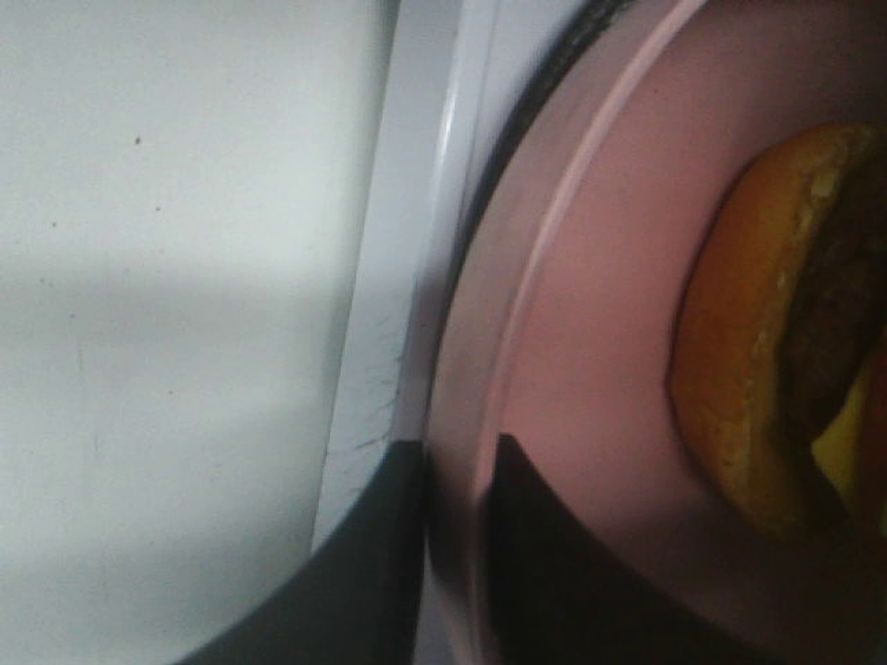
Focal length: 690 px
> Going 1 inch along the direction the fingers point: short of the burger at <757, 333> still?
Yes.
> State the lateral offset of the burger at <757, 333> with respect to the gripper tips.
Measured sideways from the fingers, the position of the burger at <757, 333> is 7.4 centimeters right.
